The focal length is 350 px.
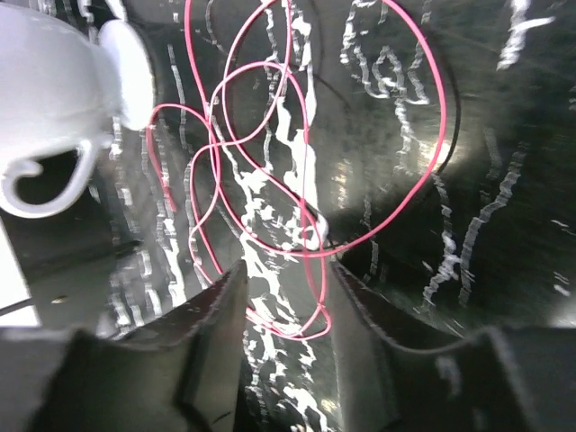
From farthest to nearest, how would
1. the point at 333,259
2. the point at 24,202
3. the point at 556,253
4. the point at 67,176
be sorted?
the point at 67,176 → the point at 24,202 → the point at 333,259 → the point at 556,253

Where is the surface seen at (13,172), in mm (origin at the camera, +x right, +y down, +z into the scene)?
(-135, -23, 169)

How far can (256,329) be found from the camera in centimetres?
21.0

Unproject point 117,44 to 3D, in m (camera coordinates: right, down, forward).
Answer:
(-0.095, -0.096, 0.190)

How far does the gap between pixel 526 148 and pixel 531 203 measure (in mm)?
15

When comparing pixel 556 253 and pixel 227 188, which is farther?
pixel 227 188

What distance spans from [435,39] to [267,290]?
13.8cm

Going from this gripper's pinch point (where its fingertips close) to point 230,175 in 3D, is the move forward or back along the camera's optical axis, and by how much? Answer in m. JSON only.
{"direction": "forward", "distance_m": 0.030}

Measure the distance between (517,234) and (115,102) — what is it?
0.200 m

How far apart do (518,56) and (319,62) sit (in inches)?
2.42

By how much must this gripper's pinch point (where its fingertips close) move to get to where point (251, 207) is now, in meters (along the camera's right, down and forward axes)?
(-0.018, -0.026, 0.027)

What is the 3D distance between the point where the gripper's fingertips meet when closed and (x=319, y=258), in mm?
15

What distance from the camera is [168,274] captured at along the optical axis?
0.275m

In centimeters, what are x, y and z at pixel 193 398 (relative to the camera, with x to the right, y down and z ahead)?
(-1.8, 3.2, 6.3)

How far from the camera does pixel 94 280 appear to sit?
240mm

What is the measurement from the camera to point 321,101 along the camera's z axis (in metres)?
0.128

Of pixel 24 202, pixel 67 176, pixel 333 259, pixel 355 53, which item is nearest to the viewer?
pixel 355 53

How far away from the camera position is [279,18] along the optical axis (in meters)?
0.128

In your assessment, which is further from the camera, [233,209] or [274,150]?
[233,209]

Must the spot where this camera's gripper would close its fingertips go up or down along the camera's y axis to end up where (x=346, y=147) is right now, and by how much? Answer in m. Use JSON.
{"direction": "up", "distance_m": 0.046}

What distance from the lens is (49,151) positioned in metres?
0.178

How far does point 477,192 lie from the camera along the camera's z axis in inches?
3.98

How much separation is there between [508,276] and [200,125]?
15.3 centimetres

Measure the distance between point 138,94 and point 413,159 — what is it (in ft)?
0.530

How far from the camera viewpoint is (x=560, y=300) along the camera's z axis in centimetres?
9.5

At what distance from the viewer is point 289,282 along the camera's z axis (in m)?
0.175
